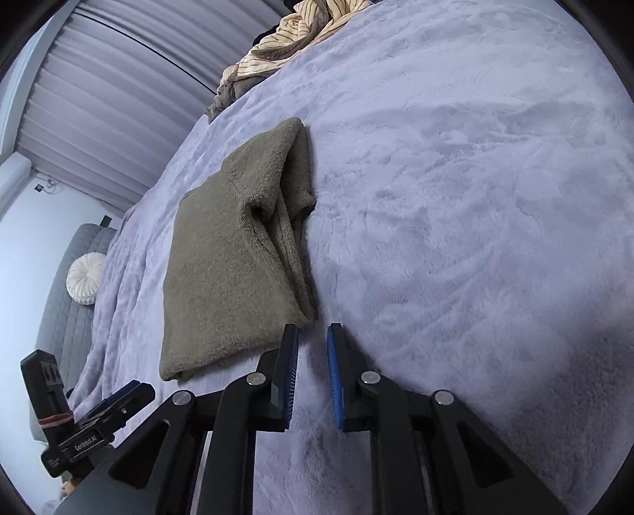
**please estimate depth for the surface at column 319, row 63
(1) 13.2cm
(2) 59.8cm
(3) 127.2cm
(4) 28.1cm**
4

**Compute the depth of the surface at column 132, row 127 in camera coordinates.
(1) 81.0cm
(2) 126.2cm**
2

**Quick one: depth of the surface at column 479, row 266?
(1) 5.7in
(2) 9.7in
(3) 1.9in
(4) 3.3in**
4

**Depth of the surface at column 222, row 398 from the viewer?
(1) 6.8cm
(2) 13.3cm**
1

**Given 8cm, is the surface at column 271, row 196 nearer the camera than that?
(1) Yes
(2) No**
2

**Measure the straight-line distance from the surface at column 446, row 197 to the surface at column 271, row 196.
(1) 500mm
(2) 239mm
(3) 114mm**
3

